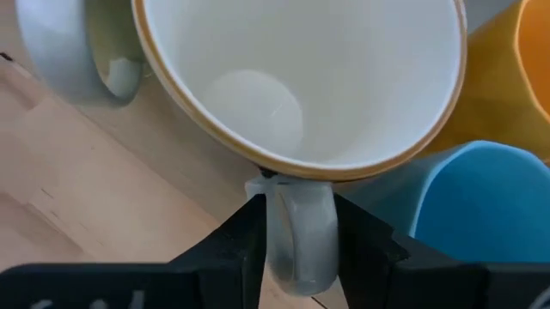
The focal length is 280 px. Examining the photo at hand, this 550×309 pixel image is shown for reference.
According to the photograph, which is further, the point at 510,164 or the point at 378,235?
the point at 510,164

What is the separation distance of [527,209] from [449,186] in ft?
0.106

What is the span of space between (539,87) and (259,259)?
0.206 meters

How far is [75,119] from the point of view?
0.298 metres

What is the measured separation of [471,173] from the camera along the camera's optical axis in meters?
0.132

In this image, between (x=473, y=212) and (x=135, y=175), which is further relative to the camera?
(x=135, y=175)

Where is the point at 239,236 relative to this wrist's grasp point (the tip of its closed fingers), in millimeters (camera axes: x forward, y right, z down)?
(-38, -19, 2)

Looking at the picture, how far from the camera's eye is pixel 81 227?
0.280 m

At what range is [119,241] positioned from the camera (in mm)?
287

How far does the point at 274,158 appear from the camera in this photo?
0.071 m

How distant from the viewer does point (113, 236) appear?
28.7 centimetres

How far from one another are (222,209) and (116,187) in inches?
4.50

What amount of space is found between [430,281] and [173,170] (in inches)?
11.84

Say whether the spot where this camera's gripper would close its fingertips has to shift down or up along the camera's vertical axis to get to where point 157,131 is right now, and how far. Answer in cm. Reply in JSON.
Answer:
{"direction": "up", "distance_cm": 4.6}

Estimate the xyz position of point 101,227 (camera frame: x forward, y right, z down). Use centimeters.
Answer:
(28.5, -17.6, 7.3)

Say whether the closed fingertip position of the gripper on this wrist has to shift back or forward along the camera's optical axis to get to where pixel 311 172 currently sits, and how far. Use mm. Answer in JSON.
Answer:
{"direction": "back", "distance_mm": 35}

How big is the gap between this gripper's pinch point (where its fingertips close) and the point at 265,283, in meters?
0.244

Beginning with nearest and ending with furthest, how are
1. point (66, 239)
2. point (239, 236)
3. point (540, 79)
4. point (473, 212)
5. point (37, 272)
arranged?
1. point (37, 272)
2. point (239, 236)
3. point (473, 212)
4. point (540, 79)
5. point (66, 239)

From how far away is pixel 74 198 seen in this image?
28.3 cm

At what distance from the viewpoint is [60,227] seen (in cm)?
27.6

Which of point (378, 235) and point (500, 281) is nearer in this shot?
point (500, 281)

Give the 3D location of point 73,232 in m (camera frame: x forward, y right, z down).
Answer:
(0.278, -0.200, 0.076)

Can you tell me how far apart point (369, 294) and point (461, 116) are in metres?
0.127

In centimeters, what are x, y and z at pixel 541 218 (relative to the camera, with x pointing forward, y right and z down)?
(12.3, 11.9, 2.8)

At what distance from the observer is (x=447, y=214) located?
6.49 inches

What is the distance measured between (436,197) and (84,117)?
1.105ft

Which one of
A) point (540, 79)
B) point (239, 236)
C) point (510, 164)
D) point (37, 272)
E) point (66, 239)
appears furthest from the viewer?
point (66, 239)
